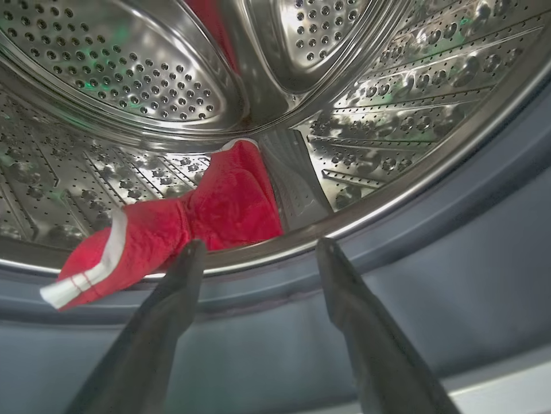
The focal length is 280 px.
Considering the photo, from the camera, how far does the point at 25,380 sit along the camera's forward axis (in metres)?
0.10

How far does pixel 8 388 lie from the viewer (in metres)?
0.10

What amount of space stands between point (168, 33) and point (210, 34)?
0.05m

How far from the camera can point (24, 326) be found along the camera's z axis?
11.7 centimetres

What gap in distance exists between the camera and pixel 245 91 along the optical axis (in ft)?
1.23

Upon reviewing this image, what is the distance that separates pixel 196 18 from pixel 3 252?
0.31 meters

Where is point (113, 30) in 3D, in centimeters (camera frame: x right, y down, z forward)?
(-18.5, -20.3, 31.3)

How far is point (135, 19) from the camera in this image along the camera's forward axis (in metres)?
0.32

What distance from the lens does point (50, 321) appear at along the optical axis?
4.76 inches

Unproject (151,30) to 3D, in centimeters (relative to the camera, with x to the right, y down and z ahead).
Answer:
(-14.7, -20.8, 32.6)

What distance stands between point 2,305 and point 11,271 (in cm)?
1.6

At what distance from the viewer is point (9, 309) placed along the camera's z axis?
0.387ft

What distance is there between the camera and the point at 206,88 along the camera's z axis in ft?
1.23

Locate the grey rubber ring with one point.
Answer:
(467, 242)

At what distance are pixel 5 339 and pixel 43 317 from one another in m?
0.02
